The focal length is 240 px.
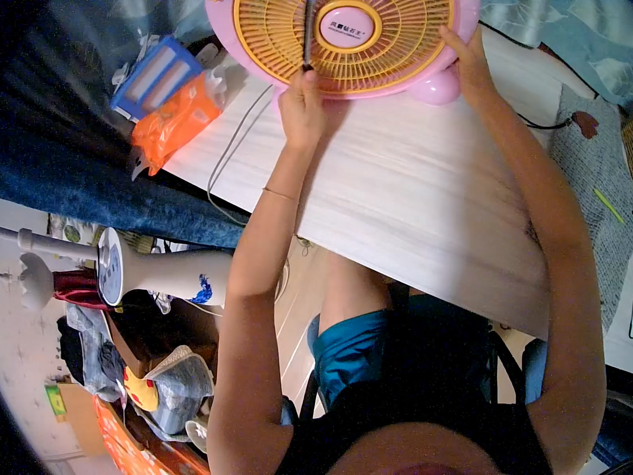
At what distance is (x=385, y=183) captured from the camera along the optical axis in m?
0.31

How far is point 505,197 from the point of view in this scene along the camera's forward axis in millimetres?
248

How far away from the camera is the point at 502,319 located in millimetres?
234

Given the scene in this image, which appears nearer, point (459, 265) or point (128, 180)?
point (459, 265)

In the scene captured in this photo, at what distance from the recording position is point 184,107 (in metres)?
0.40

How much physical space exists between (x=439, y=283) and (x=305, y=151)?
240 millimetres

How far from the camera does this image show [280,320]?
1229 mm

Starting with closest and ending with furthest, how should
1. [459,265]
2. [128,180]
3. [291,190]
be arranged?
[459,265] → [291,190] → [128,180]

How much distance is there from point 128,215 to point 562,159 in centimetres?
98.4

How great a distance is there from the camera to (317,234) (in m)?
0.33

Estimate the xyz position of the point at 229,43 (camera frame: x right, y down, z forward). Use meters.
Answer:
(-0.125, -0.257, 0.232)

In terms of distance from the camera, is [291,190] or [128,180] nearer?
[291,190]

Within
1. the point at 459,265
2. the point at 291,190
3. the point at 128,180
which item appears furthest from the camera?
the point at 128,180

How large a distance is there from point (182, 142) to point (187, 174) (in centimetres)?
8.0

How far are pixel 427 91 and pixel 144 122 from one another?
2.035ft

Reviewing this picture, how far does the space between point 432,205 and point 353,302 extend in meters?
0.32

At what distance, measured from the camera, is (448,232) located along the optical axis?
27.4 cm

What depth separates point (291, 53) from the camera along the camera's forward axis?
24.7cm

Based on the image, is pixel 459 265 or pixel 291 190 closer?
pixel 459 265

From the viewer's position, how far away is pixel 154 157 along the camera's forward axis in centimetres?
44.7

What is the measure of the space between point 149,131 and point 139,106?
116 millimetres

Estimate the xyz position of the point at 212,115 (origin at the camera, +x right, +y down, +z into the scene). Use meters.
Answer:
(-0.229, -0.259, 0.441)

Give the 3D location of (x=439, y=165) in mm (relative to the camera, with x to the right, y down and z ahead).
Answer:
(166, -100, 291)
